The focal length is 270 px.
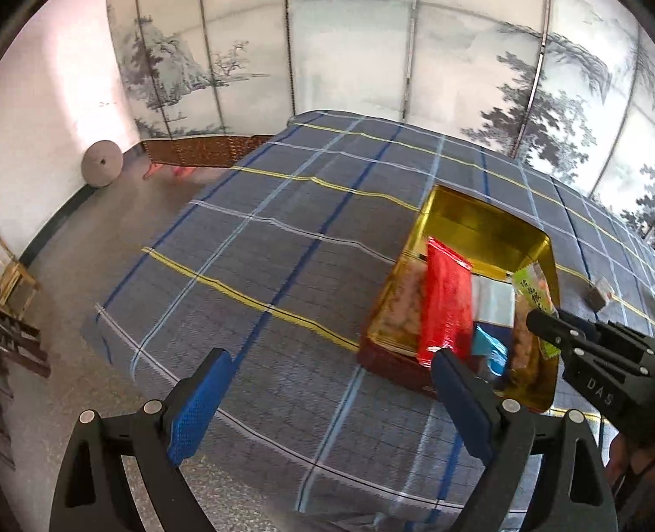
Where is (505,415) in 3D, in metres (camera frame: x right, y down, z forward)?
(0.055, 0.045, 0.058)

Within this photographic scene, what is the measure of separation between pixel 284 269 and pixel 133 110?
6.984 feet

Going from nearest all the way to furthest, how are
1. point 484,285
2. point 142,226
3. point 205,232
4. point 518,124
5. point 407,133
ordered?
1. point 484,285
2. point 205,232
3. point 407,133
4. point 518,124
5. point 142,226

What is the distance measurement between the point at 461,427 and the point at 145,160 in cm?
290.3

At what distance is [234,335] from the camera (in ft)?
0.76

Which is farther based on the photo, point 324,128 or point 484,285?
point 324,128

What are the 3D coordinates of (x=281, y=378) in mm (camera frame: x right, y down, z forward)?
(-39, 94, 205)

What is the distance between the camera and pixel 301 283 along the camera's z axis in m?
0.27

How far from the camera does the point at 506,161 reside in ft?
1.60

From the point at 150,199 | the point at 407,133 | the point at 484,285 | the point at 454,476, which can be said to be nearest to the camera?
the point at 454,476

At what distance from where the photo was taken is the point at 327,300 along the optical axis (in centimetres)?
25.6

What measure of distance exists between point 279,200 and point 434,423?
330mm

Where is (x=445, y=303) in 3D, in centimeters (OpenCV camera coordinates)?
(9.1, 2.8, 18.8)

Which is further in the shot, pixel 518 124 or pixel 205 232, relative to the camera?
pixel 518 124

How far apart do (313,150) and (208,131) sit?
1.27 m

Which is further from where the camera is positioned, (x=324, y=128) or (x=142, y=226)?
(x=142, y=226)

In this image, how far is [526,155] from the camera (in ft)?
2.59

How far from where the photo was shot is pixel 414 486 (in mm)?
140

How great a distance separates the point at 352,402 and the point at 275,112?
130.2 cm

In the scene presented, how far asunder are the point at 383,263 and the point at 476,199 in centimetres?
15.1

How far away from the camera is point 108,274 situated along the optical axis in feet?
3.72

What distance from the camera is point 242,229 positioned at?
1.077 feet

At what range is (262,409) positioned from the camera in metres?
0.19
